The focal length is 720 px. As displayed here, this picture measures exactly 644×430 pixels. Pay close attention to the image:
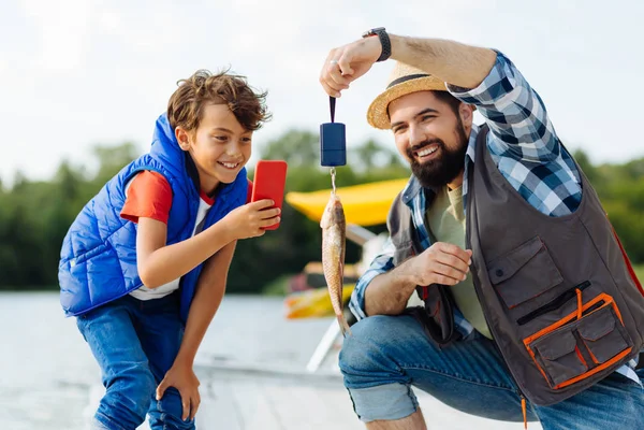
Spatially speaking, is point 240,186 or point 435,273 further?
point 240,186

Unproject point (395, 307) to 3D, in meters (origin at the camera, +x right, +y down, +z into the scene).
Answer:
(0.29, 0.36, 2.82)

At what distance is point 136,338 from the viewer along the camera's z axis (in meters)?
2.84

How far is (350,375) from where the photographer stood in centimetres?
275

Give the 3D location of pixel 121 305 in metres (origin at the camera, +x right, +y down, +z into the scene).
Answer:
(-0.80, 0.36, 2.91)

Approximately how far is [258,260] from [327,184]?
3.82 metres

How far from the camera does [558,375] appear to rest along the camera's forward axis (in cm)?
245

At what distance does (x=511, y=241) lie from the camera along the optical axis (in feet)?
8.25

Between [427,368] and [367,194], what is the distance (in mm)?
9272

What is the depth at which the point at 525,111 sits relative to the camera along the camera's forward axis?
8.00 ft

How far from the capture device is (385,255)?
118 inches

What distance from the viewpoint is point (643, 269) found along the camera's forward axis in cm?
2216

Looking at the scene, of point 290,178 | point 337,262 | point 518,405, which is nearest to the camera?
point 337,262

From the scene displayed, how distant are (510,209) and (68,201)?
26845 mm

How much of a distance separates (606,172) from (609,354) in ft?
85.2

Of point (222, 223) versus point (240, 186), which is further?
point (240, 186)

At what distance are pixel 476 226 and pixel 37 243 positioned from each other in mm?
25282

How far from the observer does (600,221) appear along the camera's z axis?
249cm

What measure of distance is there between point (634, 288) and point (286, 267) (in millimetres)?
23801

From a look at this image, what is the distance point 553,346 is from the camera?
2.45 metres

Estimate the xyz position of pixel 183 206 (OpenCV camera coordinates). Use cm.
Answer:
(-53, -3, 278)

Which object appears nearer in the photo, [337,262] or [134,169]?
[337,262]

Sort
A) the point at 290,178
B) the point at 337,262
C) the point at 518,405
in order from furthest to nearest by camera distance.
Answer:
the point at 290,178
the point at 518,405
the point at 337,262
